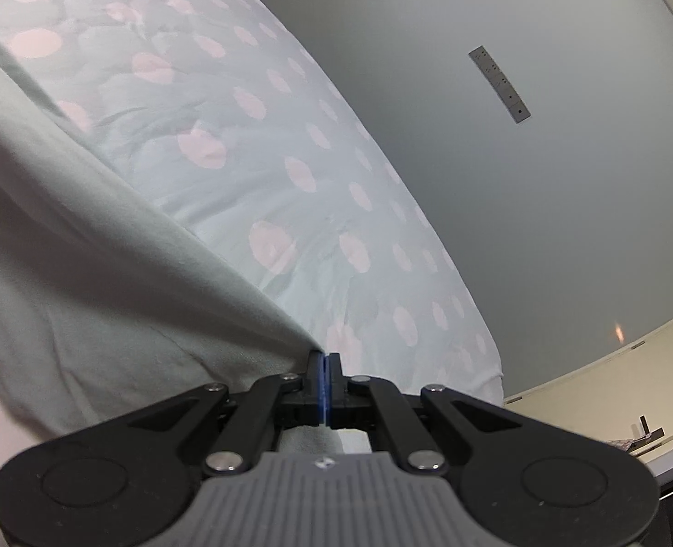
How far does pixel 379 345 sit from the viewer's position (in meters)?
0.479

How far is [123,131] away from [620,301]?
7.565 ft

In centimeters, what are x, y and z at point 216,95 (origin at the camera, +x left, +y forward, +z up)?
(17.5, 44.1, 26.4)

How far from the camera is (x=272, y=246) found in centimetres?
39.6

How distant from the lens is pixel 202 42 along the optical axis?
472mm

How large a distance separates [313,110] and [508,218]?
132.5 cm

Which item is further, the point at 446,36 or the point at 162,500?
the point at 446,36

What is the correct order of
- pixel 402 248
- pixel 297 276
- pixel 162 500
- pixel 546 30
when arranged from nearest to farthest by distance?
pixel 162 500, pixel 297 276, pixel 402 248, pixel 546 30

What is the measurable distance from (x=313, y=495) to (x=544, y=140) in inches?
73.61

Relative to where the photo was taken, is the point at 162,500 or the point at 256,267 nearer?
the point at 162,500

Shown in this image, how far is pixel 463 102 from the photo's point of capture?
58.63 inches

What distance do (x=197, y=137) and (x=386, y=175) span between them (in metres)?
0.608

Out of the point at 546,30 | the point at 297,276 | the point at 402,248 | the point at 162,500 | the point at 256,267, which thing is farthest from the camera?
the point at 546,30

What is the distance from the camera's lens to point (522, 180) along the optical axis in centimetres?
153.6

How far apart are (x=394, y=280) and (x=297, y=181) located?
248 millimetres

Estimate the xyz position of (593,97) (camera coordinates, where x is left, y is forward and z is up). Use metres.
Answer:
(-1.324, 1.221, 0.902)

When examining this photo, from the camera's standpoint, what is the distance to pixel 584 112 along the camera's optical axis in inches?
50.23

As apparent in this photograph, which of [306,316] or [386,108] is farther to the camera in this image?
[386,108]

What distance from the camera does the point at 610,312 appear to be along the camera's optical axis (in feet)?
5.174

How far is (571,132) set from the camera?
134.6 cm

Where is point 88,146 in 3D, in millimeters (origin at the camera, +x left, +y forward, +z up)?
(230, 244, 121)

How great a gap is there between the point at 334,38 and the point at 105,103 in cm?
168.1

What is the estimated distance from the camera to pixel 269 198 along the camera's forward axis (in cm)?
43.4
